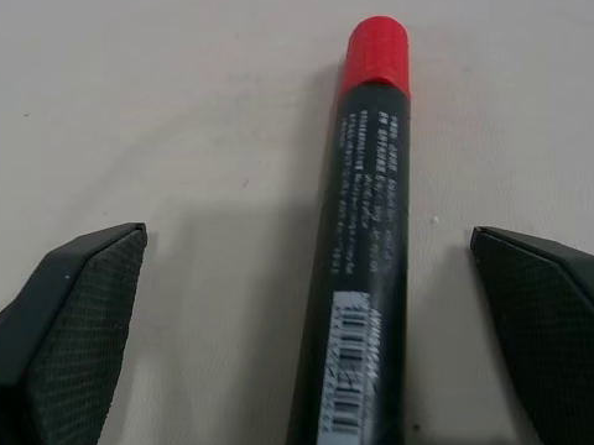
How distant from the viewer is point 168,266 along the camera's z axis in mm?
107

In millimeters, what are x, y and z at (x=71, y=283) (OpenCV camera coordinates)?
(-32, 9, 68)

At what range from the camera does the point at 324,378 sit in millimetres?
74

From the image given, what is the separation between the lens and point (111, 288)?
0.081 m

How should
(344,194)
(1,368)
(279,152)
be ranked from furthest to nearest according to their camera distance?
(279,152), (344,194), (1,368)

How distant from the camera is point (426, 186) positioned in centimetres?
11.3

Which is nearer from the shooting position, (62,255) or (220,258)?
(62,255)

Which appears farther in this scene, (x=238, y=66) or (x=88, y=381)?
(x=238, y=66)

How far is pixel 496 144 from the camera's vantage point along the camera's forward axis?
0.382 ft

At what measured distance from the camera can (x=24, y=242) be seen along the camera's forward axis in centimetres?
11.5

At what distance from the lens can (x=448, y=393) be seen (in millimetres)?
88

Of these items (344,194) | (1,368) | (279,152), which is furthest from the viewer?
(279,152)

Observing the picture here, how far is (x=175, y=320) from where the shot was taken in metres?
0.099

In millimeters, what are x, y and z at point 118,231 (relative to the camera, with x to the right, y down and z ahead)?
(-32, 2, 87)

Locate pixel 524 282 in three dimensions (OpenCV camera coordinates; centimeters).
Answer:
(3.7, 1.0, 8.1)

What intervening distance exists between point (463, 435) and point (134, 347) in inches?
2.48

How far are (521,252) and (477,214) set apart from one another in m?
0.027

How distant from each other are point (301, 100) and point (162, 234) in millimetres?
52

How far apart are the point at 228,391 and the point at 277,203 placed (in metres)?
0.044

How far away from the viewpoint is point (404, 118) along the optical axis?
107 mm

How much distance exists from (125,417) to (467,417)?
61 millimetres

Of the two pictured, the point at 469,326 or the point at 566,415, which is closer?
the point at 566,415

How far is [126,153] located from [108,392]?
0.070m
